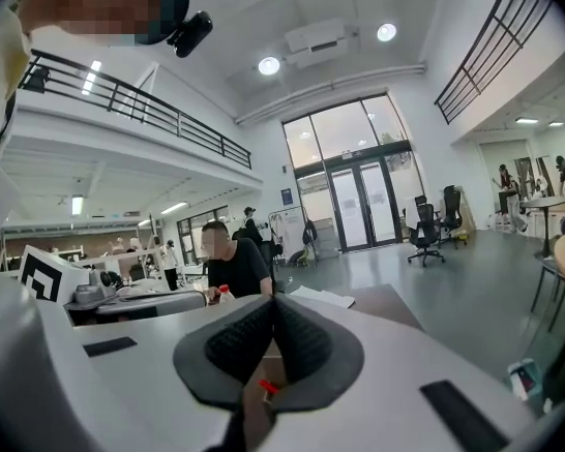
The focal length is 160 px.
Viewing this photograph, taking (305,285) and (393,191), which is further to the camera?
(393,191)

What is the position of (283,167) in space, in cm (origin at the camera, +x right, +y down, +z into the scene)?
(2.7, -177.0, 448.6)

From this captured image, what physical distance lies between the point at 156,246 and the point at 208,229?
128.4 centimetres

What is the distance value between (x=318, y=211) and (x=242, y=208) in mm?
2390

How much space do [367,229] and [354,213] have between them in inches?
22.98

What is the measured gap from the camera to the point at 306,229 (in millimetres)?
3958

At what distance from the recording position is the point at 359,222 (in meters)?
4.251

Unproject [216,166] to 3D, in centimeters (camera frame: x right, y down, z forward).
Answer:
(-136.1, -124.2, 293.4)

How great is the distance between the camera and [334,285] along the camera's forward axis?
2.555 meters

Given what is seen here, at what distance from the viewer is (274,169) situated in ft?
14.974

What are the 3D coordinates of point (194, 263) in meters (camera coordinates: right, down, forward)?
(-3.583, 1.568, 5.765)

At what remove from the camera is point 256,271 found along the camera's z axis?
3.626 feet

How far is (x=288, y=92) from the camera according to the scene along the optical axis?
12.554 feet

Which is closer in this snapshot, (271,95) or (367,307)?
(367,307)

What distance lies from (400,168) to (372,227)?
188.5 centimetres

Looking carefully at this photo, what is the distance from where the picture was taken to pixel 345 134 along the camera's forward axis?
4.070 metres

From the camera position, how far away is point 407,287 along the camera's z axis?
1825mm

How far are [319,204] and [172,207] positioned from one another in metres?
4.354

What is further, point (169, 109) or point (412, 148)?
point (412, 148)

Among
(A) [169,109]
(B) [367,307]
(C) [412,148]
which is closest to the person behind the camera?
(B) [367,307]

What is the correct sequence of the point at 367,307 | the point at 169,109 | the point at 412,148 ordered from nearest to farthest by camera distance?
the point at 367,307 → the point at 169,109 → the point at 412,148

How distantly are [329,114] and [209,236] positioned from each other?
202.77 inches

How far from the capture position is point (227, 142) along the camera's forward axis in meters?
3.766
